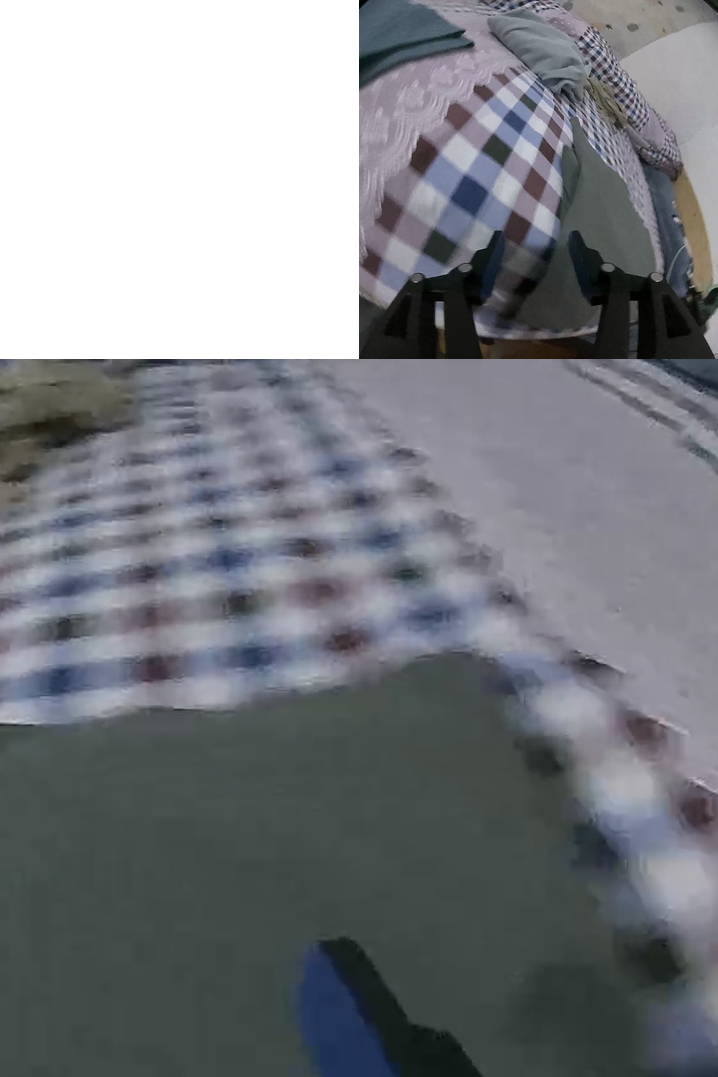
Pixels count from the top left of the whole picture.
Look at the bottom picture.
What's the extra depth of the bedspread at <157, 571> beyond the grey-green garment at <67, 828>? Reply in plain English. Answer: That's about 0.201 m.
What's the extra depth of the spot at <403, 772> beyond the spot at <247, 1061>? Reply in plain English. Answer: That's about 0.101 m.
What's the extra depth of the spot at <551, 406> beyond the spot at <57, 745>? Reply in plain English. Answer: That's about 0.351 m.
What's the extra depth of the spot at <94, 406> beyond the spot at <97, 1008>? Reply in plain English. Answer: That's about 0.452 m.
Give me the depth of the spot at <271, 553>. Reply in plain English. Answer: The camera is 0.503 m from the spot at <271, 553>.
